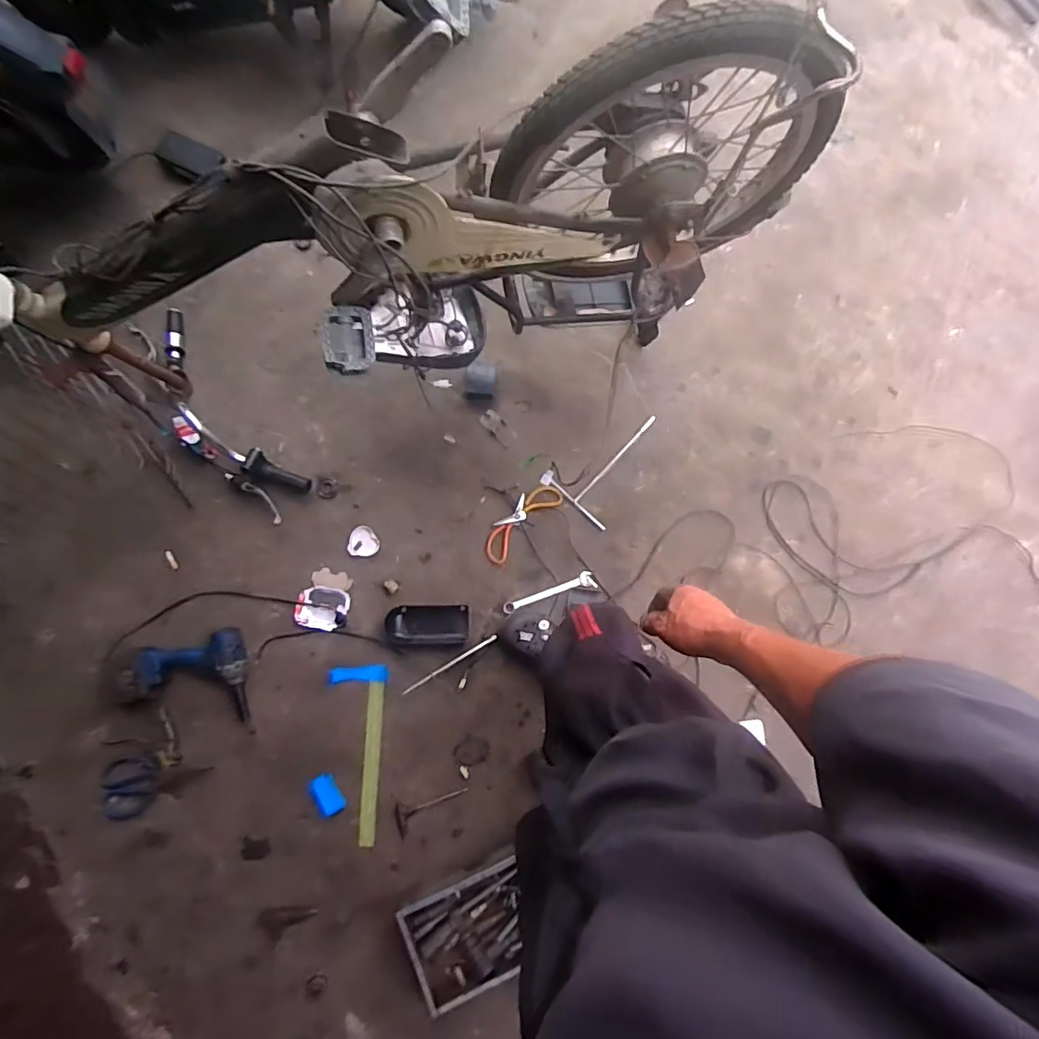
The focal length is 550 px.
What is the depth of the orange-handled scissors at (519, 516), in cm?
138.8
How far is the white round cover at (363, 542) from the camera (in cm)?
136.0
